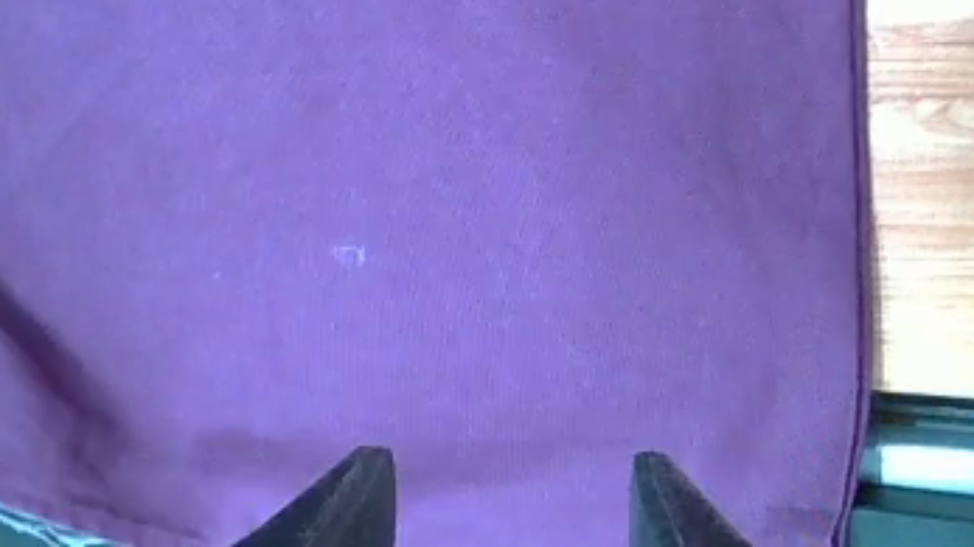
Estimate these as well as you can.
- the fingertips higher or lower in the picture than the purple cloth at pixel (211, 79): lower
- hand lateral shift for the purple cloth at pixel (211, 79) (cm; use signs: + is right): -8.1
